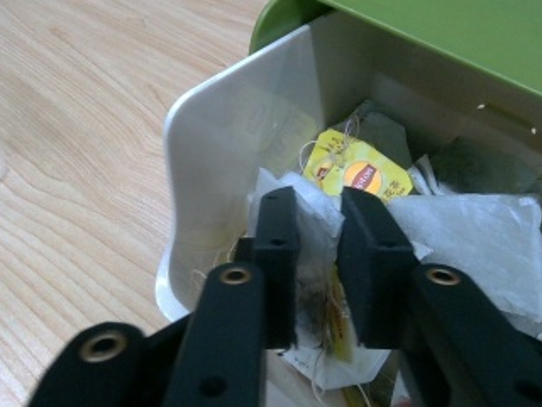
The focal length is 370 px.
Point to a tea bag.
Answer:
(312, 255)

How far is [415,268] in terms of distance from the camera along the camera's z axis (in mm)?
73

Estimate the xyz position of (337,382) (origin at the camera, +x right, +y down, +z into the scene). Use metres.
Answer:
(0.020, 0.055, 0.112)

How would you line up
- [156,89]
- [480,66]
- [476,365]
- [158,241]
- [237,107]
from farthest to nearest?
[156,89] > [158,241] > [237,107] > [480,66] > [476,365]

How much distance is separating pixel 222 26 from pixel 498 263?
31.2 centimetres

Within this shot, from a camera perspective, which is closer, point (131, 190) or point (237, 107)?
point (237, 107)

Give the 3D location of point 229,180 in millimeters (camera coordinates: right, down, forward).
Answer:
(-14, -8, 126)

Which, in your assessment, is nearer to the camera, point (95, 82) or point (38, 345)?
point (38, 345)

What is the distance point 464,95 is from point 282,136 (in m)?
0.087

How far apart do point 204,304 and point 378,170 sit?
108 millimetres

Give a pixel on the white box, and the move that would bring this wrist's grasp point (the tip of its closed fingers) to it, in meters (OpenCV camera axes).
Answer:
(205, 134), offset (-0.030, -0.025, -0.010)

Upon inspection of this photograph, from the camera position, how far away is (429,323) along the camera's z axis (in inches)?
2.42

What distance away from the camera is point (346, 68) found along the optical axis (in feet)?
0.494

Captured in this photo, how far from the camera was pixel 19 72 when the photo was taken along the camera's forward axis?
278mm

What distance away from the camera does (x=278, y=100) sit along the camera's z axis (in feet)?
0.407

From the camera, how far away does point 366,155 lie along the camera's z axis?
0.500 ft

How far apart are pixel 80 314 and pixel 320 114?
142mm

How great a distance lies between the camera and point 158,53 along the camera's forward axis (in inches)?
12.04

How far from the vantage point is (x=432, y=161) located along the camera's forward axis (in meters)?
0.157
